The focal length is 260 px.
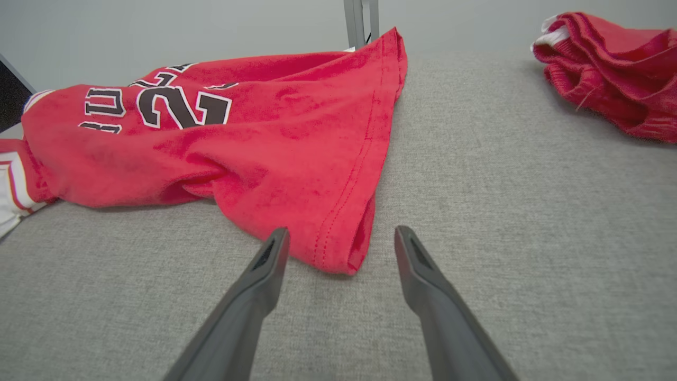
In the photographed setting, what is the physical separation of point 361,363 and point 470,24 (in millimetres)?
648

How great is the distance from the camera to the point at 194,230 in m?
0.153

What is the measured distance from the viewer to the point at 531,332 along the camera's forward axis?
0.097m

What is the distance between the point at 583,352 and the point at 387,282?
0.246ft

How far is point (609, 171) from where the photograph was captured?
13.9 centimetres

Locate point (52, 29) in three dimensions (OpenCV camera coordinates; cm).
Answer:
(-71.5, -45.4, 60.7)

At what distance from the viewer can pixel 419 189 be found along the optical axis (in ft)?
0.483

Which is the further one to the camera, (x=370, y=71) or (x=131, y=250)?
(x=370, y=71)

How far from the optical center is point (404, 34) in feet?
1.794

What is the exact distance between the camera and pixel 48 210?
195mm

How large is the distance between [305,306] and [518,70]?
27.3cm

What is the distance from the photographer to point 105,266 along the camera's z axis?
0.148 metres

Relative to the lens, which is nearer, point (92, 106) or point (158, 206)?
point (158, 206)

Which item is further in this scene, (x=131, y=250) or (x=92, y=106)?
(x=92, y=106)

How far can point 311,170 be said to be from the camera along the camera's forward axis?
6.06 inches

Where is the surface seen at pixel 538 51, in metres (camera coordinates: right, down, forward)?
(0.170, -0.135, 0.214)

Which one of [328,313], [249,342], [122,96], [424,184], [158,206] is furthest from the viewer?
[122,96]

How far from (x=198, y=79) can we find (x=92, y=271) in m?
0.195

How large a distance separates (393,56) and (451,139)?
0.162 meters

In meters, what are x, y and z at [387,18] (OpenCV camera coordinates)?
(0.103, -0.392, 0.528)

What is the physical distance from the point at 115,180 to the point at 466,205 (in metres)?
0.224

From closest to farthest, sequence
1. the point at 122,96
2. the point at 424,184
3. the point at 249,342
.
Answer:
the point at 249,342 < the point at 424,184 < the point at 122,96

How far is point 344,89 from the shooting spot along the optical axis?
0.754ft
